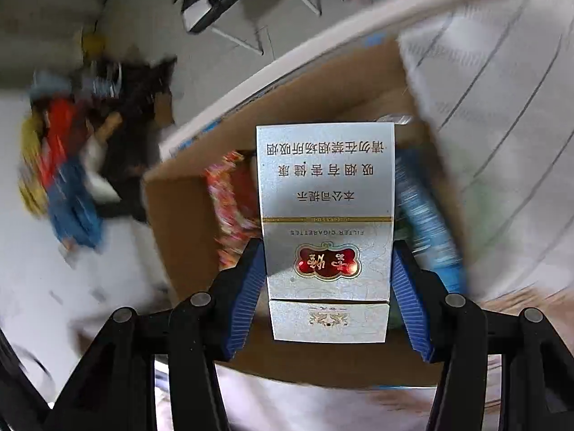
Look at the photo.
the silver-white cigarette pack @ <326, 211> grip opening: 5.1 centimeters
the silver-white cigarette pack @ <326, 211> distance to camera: 10.2 centimeters
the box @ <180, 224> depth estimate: 33.3 centimeters
